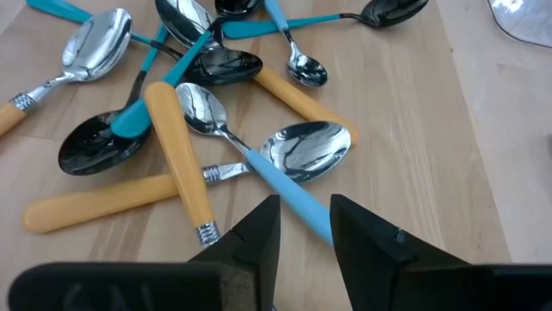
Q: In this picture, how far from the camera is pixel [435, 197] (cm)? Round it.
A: Maybe 20cm.
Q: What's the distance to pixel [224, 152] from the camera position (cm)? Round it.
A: The depth is 19cm.
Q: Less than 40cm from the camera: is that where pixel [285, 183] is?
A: yes
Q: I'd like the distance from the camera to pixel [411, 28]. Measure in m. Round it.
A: I'd estimate 0.28m.
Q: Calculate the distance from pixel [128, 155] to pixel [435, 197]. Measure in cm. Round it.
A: I'd say 20cm.
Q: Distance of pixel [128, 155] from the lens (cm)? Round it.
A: 16cm from the camera.
